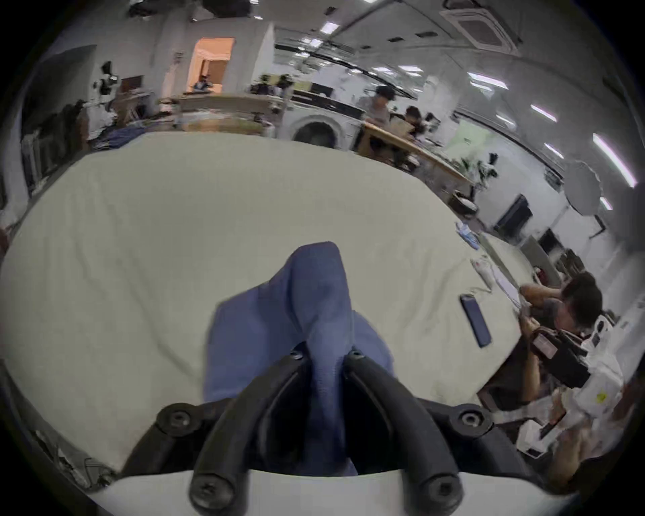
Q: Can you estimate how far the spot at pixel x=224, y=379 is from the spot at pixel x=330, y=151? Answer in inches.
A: 39.9
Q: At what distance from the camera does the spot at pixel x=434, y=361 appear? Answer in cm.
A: 26.4
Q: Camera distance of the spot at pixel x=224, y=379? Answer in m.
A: 0.163
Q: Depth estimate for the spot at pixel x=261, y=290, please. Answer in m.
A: 0.246
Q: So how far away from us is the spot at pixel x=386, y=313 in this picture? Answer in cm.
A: 30.3
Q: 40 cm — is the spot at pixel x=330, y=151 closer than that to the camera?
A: No
